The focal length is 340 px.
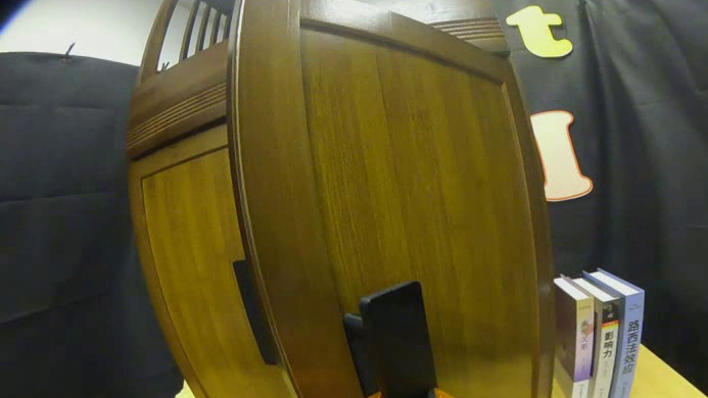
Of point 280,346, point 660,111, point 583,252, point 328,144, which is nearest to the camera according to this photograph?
point 280,346

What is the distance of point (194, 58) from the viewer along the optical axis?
0.412 meters

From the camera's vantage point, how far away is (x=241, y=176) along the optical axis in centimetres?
12.8

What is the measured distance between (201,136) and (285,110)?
30.8 centimetres

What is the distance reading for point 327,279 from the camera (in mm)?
143

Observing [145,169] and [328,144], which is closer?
[328,144]

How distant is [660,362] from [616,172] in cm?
66.8

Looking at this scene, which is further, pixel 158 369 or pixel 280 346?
pixel 158 369

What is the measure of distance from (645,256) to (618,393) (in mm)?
527

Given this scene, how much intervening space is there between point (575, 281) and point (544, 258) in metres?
0.342

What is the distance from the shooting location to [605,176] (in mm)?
815

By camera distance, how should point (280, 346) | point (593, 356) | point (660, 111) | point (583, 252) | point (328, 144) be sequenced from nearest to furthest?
point (280, 346) → point (328, 144) → point (593, 356) → point (660, 111) → point (583, 252)

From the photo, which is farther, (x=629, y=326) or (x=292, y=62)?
(x=629, y=326)

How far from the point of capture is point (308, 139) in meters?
0.150

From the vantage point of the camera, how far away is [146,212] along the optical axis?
0.423m

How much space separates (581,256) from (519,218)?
83.1cm

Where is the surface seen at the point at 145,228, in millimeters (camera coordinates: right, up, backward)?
(-316, -34, -421)

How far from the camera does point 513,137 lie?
27.7 centimetres

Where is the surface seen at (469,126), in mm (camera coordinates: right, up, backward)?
(86, 66, -237)

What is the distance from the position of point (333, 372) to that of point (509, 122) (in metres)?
0.275

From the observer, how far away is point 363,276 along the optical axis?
0.515 feet

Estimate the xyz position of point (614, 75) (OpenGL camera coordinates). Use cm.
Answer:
(77.4, 49.6, -72.4)

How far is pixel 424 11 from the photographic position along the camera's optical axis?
1.071 feet
